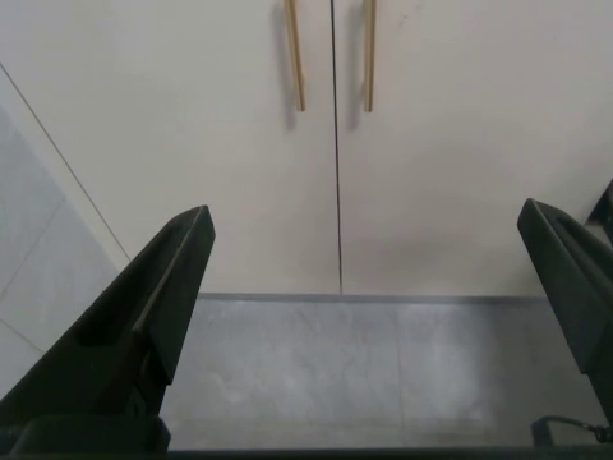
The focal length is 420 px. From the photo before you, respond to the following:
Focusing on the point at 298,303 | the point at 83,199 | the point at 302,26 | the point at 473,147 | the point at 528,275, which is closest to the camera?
the point at 302,26

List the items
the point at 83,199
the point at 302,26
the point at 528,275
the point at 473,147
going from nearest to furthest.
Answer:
the point at 302,26 < the point at 473,147 < the point at 83,199 < the point at 528,275

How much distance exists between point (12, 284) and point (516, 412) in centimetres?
84.5

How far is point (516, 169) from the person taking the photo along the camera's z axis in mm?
559

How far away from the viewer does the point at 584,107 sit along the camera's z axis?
1.570ft

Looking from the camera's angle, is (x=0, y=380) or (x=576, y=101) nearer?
(x=576, y=101)

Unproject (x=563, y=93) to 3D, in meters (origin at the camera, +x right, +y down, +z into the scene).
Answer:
(0.302, -0.160, 0.466)

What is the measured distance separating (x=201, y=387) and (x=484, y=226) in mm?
596

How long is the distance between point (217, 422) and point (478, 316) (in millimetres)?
573

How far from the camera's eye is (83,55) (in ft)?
1.555

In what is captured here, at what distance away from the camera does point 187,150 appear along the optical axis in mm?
568

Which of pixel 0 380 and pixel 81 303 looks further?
pixel 81 303

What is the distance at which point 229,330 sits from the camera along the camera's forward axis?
0.883 metres

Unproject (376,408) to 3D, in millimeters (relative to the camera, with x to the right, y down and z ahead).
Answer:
(131, 335, 769)

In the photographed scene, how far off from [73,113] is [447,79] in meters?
0.453

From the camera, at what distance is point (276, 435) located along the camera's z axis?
74.6 centimetres

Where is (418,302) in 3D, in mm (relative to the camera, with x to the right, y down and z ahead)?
(249, 160, 910)

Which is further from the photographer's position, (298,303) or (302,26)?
(298,303)

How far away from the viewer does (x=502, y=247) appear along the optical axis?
69.1 cm

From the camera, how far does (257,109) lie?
0.512m

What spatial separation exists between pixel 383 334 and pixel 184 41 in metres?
0.658

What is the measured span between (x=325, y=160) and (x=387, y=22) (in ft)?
0.645

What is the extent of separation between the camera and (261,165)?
1.910 ft
